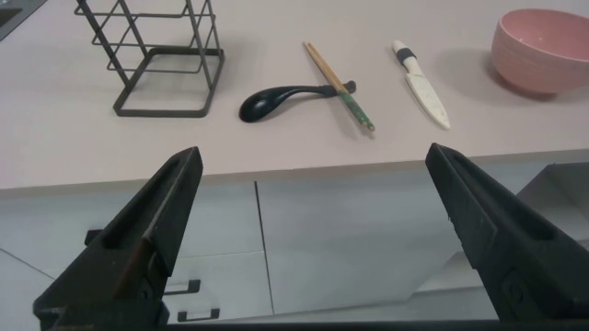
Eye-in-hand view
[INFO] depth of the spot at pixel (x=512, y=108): 16.5 inches
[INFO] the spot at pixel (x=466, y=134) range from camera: 14.9 inches
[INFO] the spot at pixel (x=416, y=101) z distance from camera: 16.6 inches
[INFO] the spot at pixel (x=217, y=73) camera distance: 17.2 inches
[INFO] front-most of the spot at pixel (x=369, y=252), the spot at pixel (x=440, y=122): the spot at pixel (x=440, y=122)
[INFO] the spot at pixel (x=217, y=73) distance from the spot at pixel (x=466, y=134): 13.7 inches
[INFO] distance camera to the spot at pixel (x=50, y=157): 13.3 inches
